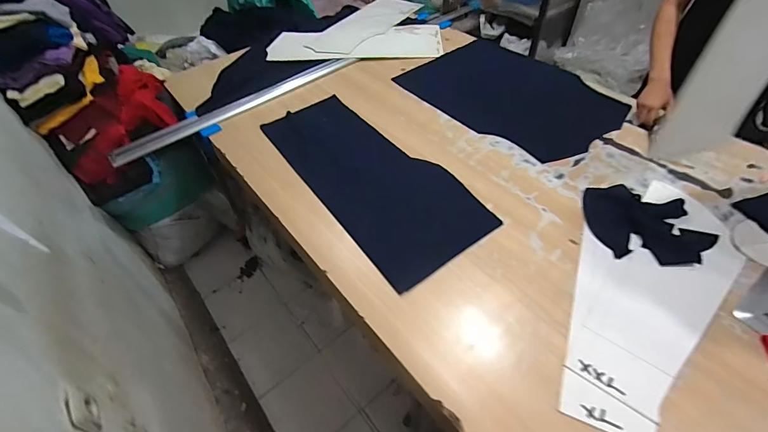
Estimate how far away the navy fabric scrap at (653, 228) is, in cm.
91.3
